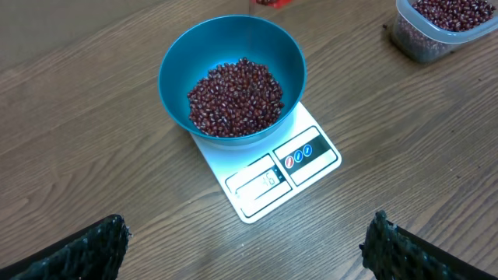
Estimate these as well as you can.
For the TCP to reach the light blue bowl near <231, 74>, what translation is needed in the TCP frame (centimeters)? Estimate: 2.5 centimetres to the left, 0.2 centimetres up and 27.8 centimetres forward.
Distance, please: fingertips to the white scale near <268, 175>. [centimeters] The gap is 22.8 centimetres.
